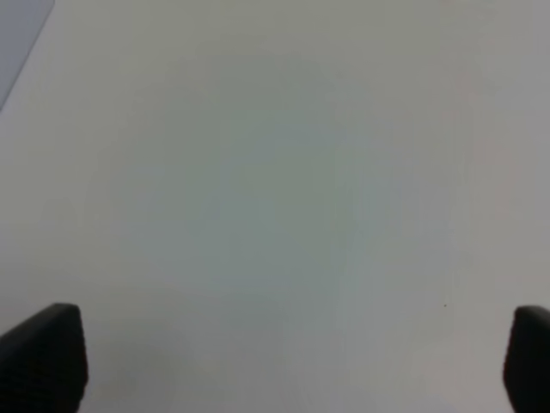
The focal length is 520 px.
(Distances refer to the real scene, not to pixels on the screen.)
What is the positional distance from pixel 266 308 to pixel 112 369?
0.359 ft

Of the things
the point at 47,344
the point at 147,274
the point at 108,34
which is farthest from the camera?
the point at 108,34

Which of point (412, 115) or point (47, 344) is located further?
point (412, 115)

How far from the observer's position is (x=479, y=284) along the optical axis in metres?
0.373

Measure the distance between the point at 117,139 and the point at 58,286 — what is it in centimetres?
13.4

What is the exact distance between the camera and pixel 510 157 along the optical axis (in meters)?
0.434

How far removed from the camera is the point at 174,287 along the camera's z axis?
376mm

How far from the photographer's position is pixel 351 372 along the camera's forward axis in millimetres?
343

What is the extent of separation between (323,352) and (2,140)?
1.039 ft

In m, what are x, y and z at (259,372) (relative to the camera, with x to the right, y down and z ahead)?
(-0.013, 0.107, 0.344)

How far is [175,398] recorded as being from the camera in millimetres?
336

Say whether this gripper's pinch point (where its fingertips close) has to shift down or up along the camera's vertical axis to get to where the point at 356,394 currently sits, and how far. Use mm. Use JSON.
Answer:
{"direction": "down", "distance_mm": 88}

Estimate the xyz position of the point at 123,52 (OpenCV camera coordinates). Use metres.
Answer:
(-0.144, -0.144, 0.483)

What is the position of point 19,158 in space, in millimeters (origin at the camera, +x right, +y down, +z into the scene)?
(-215, -42, 434)

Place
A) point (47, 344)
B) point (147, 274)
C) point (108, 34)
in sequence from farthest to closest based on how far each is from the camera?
point (108, 34) > point (147, 274) > point (47, 344)

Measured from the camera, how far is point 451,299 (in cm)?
36.8

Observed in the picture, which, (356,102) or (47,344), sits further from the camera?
(356,102)

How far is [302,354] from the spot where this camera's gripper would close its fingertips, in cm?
23.6

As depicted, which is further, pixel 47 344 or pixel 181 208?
pixel 181 208

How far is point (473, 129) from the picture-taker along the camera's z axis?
0.450 metres

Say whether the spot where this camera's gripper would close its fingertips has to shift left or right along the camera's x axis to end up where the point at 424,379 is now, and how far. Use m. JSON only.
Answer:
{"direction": "right", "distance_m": 0.091}

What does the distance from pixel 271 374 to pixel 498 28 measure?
0.380 meters

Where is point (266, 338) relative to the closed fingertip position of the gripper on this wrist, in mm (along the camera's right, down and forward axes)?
(-12, 58, 232)

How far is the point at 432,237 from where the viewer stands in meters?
0.394

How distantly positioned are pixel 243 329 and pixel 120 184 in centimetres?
15.8

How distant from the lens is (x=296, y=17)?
50.4 cm

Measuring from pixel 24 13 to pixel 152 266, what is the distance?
0.785 feet
